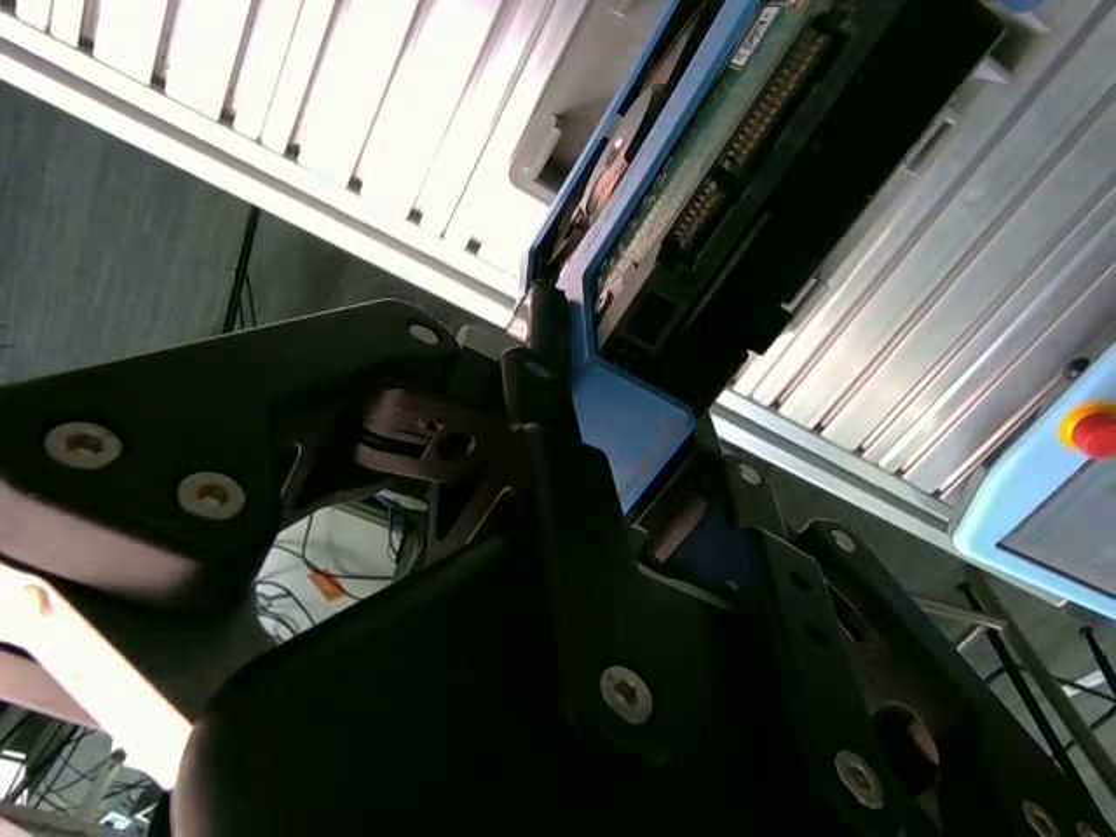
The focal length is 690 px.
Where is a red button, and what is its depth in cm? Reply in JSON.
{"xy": [1094, 435], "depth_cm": 43.2}
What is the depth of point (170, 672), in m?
0.065
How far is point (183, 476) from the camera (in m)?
0.072
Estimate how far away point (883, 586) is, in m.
0.115
